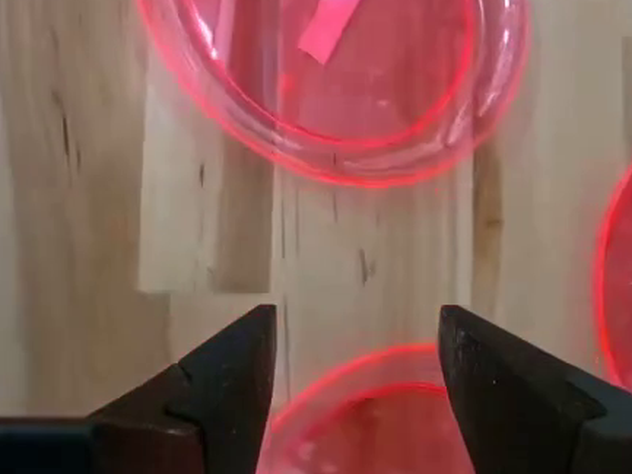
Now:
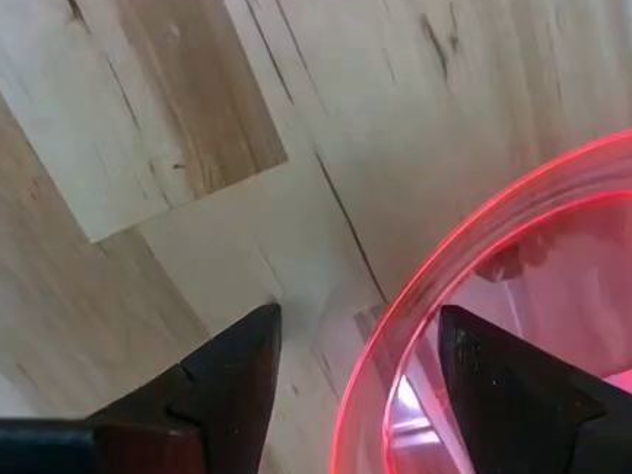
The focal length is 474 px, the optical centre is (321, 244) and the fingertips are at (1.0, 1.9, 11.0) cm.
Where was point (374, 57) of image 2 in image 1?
[332, 259]
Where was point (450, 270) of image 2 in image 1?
[335, 394]
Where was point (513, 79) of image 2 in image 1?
[396, 297]
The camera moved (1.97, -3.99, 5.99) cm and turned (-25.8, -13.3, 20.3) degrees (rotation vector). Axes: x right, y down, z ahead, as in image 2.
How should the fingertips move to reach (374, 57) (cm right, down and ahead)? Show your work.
Same point in image 1: (332, 259)
Lens distortion: small
Without the rotation = (332, 259) rotated by (25.8, 13.3, -20.3) degrees = (414, 6)
Disparity in y = 6 − 57 = -51 px
Pixels from centre = 6 − 244 = -238 px
Depth = (focal length × move down − pixels from centre × move ahead) ÷ disparity = (474 × (-3.99) − (-238) × 5.99) ÷ (-51) = (-1891.26 − (-1425.62)) ÷ (-51) = -465.64 ÷ (-51) = 9.1 cm
Right of the camera = (x − centre x) × depth ÷ focal length = (374 − 321) × 9.1 ÷ 474 = 1.0 cm
Down from the camera = (y − centre y) × depth ÷ focal length = (57 − 244) × 9.1 ÷ 474 = -3.6 cm
From the fingertips = (right, down, depth) − fingertips = (1.0, -3.6, 9.1) − (1.0, 1.9, 11.0) = (0.0, -5.5, -1.9) cm
Would closing now pinch that exact spot? no
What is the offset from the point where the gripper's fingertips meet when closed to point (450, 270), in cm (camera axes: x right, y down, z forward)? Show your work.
Same point in image 1: (335, 394)
Lens distortion: small
Without the rotation = (335, 394) rotated by (25.8, 13.3, -20.3) degrees = (459, 146)
Disparity in y = 146 − 270 = -124 px
Pixels from centre = 146 − 244 = -98 px
Depth = (focal length × move down − pixels from centre × move ahead) ÷ disparity = (474 × (-3.99) − (-98) × 5.99) ÷ (-124) = (-1891.26 − (-587.02)) ÷ (-124) = -1304.24 ÷ (-124) = 10.5 cm
Right of the camera = (x − centre x) × depth ÷ focal length = (450 − 321) × 10.5 ÷ 474 = 2.9 cm
Down from the camera = (y − centre y) × depth ÷ focal length = (270 − 244) × 10.5 ÷ 474 = 0.6 cm
From the fingertips = (right, down, depth) − fingertips = (2.9, 0.6, 10.5) − (1.0, 1.9, 11.0) = (1.9, -1.3, -0.5) cm
Would closing now pinch that exact spot? maybe
